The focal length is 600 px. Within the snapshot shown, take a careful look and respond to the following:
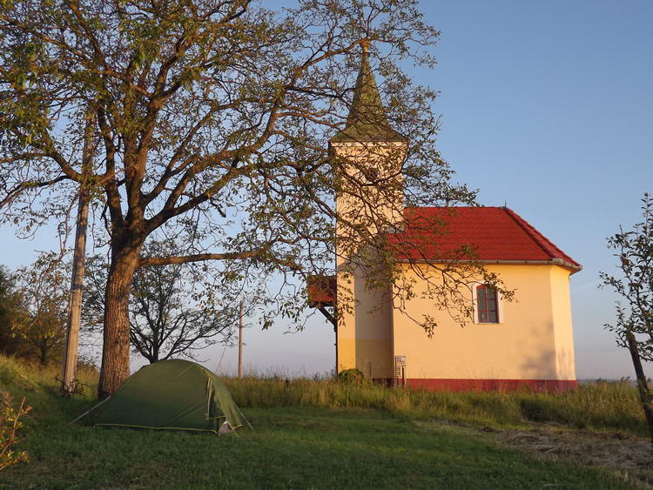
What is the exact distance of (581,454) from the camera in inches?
402

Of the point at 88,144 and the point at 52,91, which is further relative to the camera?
the point at 88,144

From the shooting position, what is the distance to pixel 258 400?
17.7 meters

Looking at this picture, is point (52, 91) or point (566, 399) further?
point (566, 399)

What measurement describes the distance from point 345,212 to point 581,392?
9.63m

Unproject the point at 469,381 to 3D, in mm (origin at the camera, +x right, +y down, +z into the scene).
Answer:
(4949, 4724, 20734)

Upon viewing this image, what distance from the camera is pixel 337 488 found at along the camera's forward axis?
7.59 metres

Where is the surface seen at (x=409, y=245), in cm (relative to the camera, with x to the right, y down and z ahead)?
(197, 0, 1425)

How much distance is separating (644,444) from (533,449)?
2583mm

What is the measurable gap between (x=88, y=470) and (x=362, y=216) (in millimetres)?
7902

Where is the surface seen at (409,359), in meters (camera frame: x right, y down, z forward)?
(2.92, 4.00, 21.06)

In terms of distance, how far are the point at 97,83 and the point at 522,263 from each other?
1560cm

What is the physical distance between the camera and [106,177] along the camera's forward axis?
11750 millimetres

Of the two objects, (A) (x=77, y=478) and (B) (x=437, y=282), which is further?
(B) (x=437, y=282)

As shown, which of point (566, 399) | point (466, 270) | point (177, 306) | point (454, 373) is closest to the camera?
point (466, 270)

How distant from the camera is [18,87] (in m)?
10.1

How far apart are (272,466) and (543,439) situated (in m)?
6.09

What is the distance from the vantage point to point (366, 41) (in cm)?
1392

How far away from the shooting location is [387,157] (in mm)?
13727

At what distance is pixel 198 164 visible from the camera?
12.5 meters

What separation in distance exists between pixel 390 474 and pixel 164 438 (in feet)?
14.3

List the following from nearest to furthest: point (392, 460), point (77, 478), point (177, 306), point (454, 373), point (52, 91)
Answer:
1. point (77, 478)
2. point (392, 460)
3. point (52, 91)
4. point (454, 373)
5. point (177, 306)

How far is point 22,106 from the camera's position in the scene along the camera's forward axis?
398 inches
